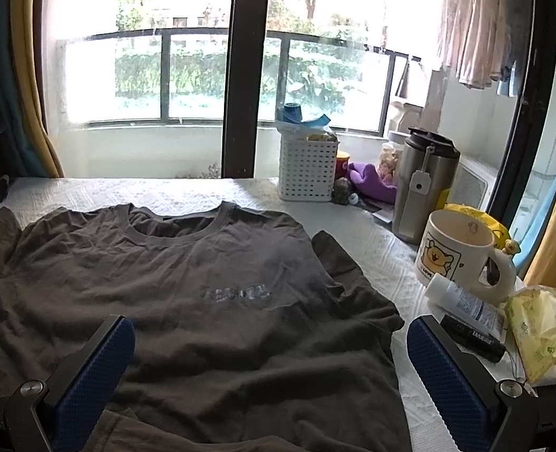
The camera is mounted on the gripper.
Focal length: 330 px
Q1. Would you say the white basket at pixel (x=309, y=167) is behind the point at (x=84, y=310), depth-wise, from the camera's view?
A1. Yes.

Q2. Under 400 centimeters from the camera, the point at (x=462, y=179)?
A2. Yes.

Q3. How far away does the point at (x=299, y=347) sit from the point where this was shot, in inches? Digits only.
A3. 11.7

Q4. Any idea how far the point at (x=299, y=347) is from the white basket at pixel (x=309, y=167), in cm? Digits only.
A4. 33.6

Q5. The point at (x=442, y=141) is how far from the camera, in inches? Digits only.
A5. 16.9

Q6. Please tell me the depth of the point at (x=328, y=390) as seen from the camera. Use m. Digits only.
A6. 0.253

